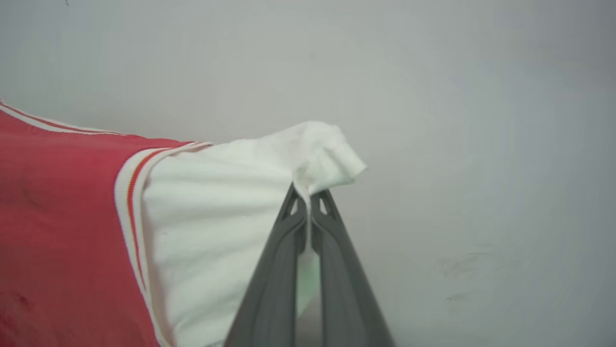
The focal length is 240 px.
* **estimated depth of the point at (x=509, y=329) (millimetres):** 525
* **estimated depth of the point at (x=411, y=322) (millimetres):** 524
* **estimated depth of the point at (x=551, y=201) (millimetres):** 382
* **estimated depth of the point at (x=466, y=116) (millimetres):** 339
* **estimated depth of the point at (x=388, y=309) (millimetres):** 508
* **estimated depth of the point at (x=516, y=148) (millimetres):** 352
